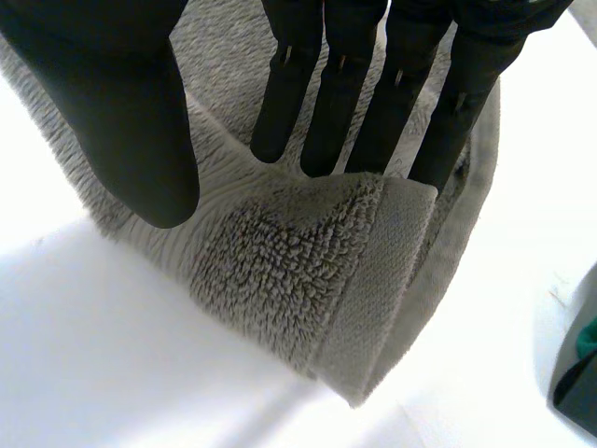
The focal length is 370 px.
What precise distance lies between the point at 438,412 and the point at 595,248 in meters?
0.216

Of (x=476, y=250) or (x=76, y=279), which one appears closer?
(x=76, y=279)

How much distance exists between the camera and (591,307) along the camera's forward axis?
0.265 metres

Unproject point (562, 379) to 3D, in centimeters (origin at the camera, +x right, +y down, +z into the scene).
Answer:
(16.5, 9.8, 22.5)

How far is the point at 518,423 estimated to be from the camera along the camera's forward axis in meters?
0.206

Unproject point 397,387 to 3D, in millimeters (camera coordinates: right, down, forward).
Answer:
(52, 84, 184)

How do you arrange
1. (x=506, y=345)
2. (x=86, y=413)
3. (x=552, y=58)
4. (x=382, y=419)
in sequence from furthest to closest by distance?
(x=552, y=58)
(x=506, y=345)
(x=382, y=419)
(x=86, y=413)

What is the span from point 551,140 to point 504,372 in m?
0.239

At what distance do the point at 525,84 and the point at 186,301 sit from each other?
39.2 centimetres

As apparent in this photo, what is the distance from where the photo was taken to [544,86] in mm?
383

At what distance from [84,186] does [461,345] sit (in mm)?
206

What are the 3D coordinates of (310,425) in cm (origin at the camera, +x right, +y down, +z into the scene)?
(0.6, 8.6, 15.4)

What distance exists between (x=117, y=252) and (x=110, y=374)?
0.147 feet

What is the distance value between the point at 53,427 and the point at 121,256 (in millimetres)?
62

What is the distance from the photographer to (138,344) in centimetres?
13.8

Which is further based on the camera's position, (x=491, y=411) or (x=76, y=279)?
(x=491, y=411)

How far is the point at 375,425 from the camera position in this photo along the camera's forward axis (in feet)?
0.568

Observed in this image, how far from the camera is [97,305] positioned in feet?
0.447

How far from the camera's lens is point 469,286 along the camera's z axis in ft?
0.737

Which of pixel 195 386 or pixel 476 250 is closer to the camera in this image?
pixel 195 386

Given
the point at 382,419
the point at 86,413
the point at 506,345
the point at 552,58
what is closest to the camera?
the point at 86,413

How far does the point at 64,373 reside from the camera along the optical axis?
0.129 metres

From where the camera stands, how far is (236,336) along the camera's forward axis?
15.1cm
